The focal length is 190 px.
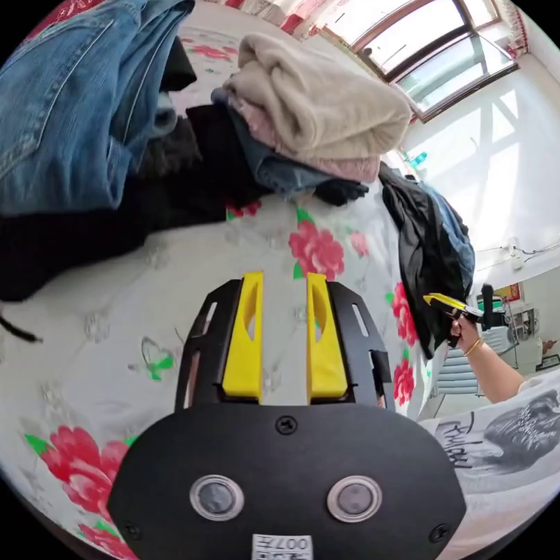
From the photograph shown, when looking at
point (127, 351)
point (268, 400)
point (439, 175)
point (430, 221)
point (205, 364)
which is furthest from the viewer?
point (439, 175)

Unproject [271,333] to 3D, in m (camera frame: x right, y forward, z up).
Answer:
(-0.012, 0.252, -0.071)

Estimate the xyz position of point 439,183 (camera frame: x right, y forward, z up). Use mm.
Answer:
(1490, 1301, 900)

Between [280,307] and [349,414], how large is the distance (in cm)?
22.5

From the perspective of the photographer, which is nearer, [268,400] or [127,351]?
[127,351]

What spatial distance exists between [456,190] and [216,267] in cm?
208.4

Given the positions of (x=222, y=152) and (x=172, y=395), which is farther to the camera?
(x=222, y=152)

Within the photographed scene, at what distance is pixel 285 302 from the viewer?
279mm

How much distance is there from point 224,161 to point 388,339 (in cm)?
45.7

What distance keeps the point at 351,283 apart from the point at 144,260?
0.347 m

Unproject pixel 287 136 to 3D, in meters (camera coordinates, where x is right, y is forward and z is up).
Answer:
(0.006, 0.186, 0.163)

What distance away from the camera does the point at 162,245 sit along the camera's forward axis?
21.2 cm

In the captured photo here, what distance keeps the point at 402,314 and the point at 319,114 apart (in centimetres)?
47.7

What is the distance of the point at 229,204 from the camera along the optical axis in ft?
0.910

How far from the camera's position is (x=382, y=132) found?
9.24 inches

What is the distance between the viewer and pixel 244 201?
279mm

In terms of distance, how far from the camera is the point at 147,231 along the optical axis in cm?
17.5

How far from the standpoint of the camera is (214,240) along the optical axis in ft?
0.823

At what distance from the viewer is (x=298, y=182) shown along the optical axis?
0.841ft

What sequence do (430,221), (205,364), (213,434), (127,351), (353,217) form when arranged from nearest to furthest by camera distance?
1. (213,434)
2. (205,364)
3. (127,351)
4. (353,217)
5. (430,221)

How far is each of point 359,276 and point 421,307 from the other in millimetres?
273

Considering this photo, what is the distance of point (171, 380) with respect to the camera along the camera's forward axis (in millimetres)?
174

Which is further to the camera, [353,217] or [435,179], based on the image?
[435,179]
